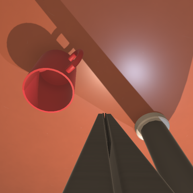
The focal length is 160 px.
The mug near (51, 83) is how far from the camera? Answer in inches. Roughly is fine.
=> around 14 inches
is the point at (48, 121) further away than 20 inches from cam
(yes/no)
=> no
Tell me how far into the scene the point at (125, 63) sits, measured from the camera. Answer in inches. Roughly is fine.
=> around 14 inches
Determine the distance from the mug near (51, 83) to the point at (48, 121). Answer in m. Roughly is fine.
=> around 0.12 metres
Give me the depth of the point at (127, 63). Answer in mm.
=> around 355 millimetres
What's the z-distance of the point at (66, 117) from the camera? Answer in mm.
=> around 419 millimetres
